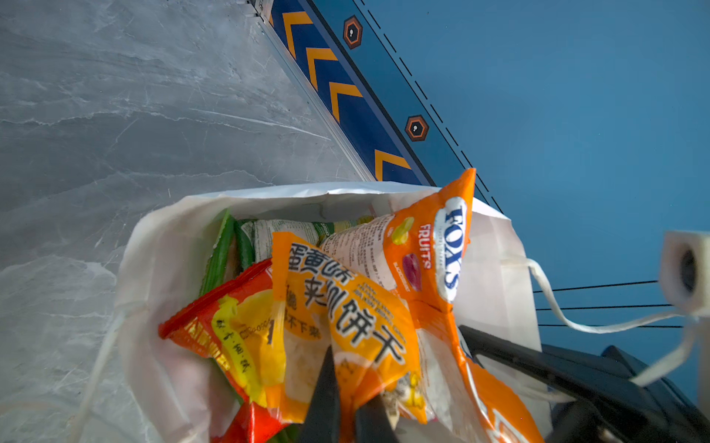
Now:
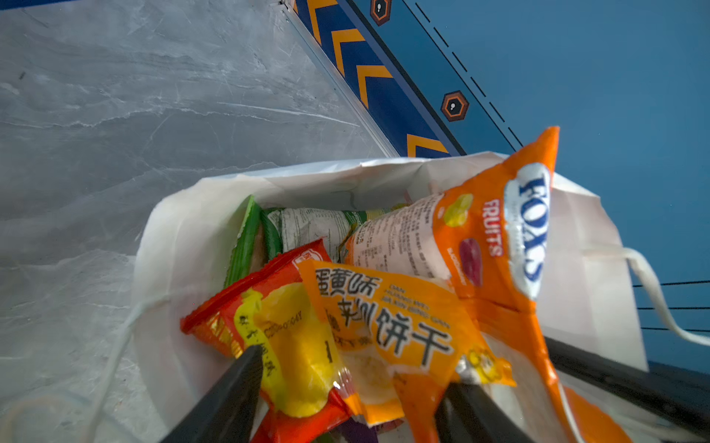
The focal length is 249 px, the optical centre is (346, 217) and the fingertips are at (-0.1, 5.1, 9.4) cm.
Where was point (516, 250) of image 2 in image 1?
[440, 264]
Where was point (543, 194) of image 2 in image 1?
[460, 222]
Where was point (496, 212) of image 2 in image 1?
[428, 234]
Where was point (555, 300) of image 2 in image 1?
[481, 298]
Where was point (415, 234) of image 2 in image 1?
[370, 249]
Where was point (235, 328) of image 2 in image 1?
[213, 331]
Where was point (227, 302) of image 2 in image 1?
[204, 308]
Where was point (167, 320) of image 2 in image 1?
[146, 327]
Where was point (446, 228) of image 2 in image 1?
[392, 245]
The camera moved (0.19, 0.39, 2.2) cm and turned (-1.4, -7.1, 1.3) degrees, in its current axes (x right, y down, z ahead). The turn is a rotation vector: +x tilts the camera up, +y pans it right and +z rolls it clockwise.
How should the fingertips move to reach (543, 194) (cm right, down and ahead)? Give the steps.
Match in image 1: (460, 222)
Lens distortion: small
Corrected for the turn = (460, 222) rotated by (1.4, 7.1, -1.3) degrees = (500, 213)
Disparity in x = 500 − 543 = -43 px
Pixels from centre = 500 − 346 = 154 px
Depth = (focal length × move right − pixels from centre × move ahead) ÷ disparity = (249 × 0.19 − 154 × 2.2) ÷ (-43) = (47.31 − 338.8) ÷ (-43) = -291.49 ÷ (-43) = 6.8 cm
Right of the camera = (x − centre x) × depth ÷ focal length = (543 − 346) × 6.8 ÷ 249 = 5.4 cm
Down from the camera = (y − centre y) × depth ÷ focal length = (194 − 217) × 6.8 ÷ 249 = -0.6 cm
Offset = (right, down, depth) − fingertips = (5.4, -0.6, 6.8) − (-0.1, 5.1, 9.4) = (5.5, -5.7, -2.6) cm
Between the fingers? no
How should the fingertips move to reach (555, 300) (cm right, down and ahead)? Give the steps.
Match in image 1: (481, 298)
Lens distortion: small
Corrected for the turn = (481, 298) rotated by (1.4, 7.1, -1.3) degrees = (525, 294)
Disparity in x = 525 − 555 = -30 px
Pixels from centre = 525 − 346 = 179 px
Depth = (focal length × move right − pixels from centre × move ahead) ÷ disparity = (249 × 0.19 − 179 × 2.2) ÷ (-30) = (47.31 − 393.8) ÷ (-30) = -346.49 ÷ (-30) = 11.5 cm
Right of the camera ≈ 9.7 cm
Down from the camera ≈ 3.6 cm
Offset = (right, down, depth) − fingertips = (9.7, 3.6, 11.5) − (-0.1, 5.1, 9.4) = (9.8, -1.5, 2.1) cm
Between the fingers? no
